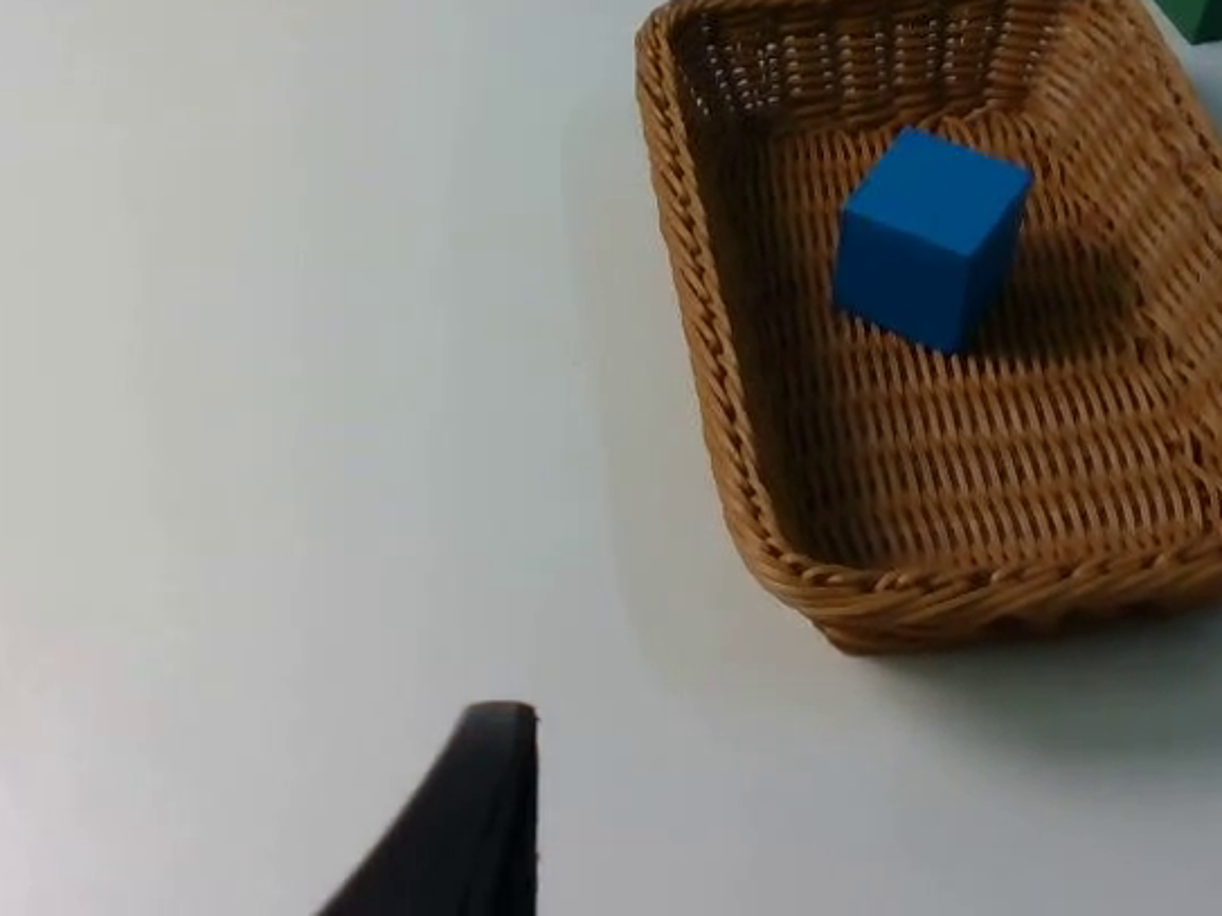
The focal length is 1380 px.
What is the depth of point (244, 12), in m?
0.69
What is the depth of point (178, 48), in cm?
67.1
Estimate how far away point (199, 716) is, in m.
0.44
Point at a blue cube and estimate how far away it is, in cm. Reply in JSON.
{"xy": [930, 239], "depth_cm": 47.2}
